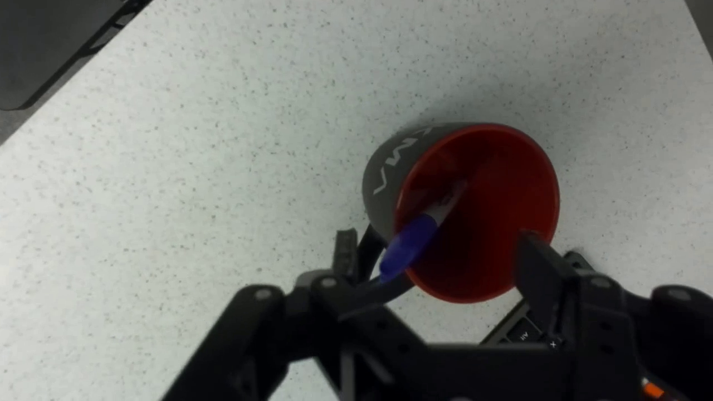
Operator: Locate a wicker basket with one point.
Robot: not in view
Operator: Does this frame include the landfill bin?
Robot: no
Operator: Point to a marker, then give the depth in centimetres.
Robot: (411, 241), 18 cm
